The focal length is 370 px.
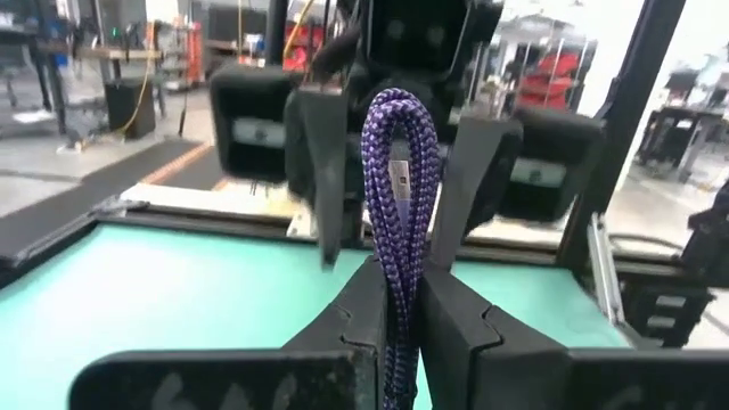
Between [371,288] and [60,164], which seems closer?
[371,288]

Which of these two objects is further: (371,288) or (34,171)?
(34,171)

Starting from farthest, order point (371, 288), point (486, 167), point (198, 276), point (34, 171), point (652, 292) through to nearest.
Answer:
point (34, 171)
point (652, 292)
point (198, 276)
point (486, 167)
point (371, 288)

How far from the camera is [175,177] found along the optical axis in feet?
9.305

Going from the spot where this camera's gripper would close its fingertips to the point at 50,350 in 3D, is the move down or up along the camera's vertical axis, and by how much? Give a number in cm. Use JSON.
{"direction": "down", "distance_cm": 11.4}

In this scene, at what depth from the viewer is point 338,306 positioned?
7.3cm

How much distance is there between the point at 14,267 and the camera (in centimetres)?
42.2

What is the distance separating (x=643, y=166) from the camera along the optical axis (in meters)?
4.390

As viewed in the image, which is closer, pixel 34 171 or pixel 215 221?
pixel 215 221

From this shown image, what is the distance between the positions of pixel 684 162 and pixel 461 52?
535.1cm

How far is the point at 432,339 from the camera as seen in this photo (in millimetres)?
86

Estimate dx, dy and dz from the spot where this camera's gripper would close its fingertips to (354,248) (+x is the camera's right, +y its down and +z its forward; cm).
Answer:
(-3.0, 4.3, 46.4)

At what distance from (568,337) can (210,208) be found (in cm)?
55.4

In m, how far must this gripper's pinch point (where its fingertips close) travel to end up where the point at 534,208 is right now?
0.112

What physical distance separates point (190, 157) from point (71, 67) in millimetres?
1836

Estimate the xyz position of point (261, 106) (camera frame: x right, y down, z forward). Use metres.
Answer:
(-0.050, -0.048, 0.173)

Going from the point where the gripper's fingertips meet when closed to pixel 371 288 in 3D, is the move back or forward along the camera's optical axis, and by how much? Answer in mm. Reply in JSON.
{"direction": "back", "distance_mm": 27}

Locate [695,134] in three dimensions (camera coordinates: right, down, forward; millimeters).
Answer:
(3642, -820, 4056)

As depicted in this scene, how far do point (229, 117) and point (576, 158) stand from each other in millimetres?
165

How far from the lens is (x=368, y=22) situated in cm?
16.8

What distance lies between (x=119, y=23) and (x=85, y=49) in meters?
0.660

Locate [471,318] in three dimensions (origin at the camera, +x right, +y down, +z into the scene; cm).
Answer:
(1.9, 2.1, 6.9)

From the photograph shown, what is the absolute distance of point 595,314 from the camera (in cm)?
49.6

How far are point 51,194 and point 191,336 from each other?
2.772 meters

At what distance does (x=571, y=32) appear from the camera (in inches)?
143.14

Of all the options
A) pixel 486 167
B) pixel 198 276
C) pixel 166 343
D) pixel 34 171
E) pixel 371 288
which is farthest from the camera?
pixel 34 171

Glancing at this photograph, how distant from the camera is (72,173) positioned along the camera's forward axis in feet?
8.933
